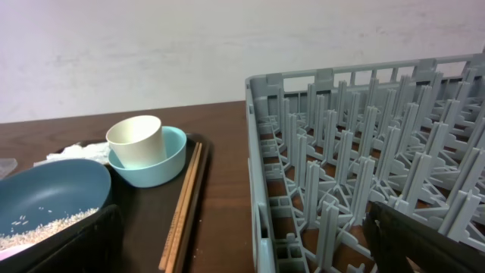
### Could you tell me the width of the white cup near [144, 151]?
6.8 centimeters.

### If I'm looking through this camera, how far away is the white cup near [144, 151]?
33.0 centimeters.

